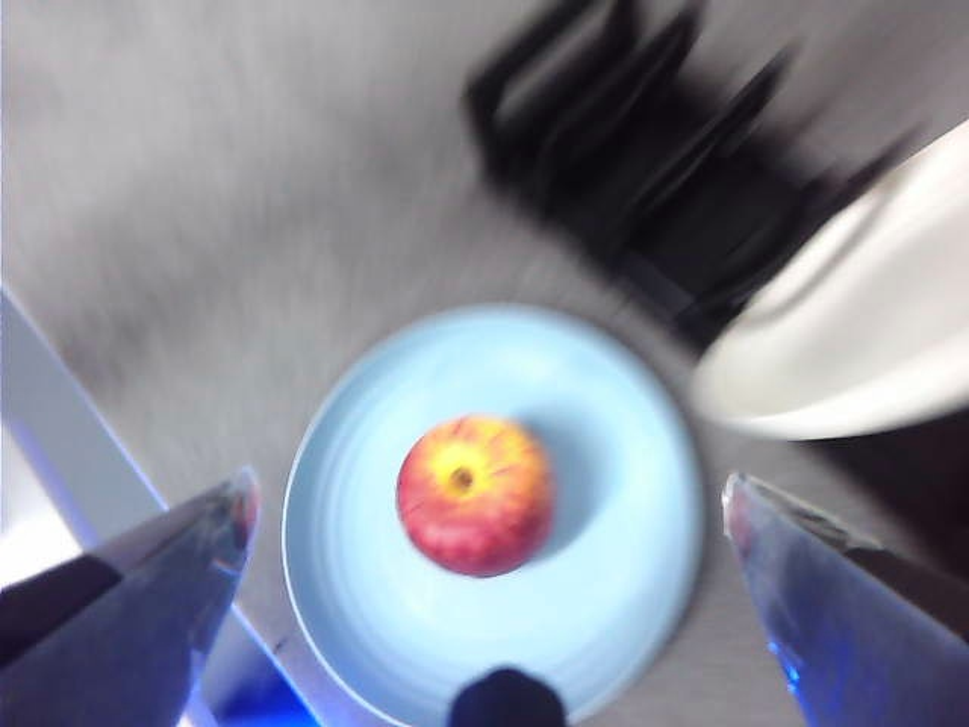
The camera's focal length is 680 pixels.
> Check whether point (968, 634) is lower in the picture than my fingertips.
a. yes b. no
a
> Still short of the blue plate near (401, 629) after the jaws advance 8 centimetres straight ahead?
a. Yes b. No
a
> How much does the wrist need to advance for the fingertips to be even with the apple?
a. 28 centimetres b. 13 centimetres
b
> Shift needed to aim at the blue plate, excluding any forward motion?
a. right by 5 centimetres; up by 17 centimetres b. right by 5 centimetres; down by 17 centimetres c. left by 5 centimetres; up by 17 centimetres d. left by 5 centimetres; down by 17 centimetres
d
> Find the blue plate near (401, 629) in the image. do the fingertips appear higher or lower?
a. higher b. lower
a
